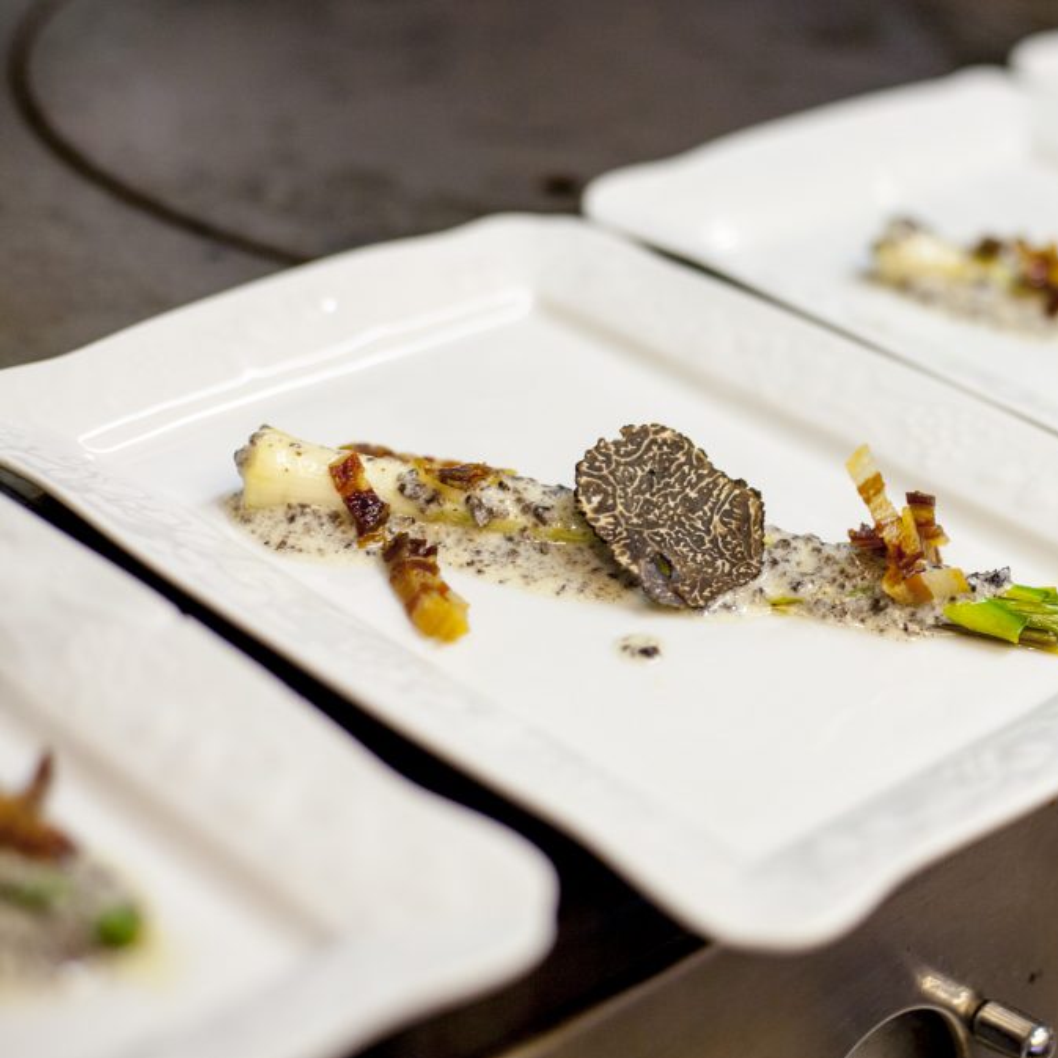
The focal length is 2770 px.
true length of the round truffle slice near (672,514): 4.0 cm
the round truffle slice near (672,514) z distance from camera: 53.4 cm
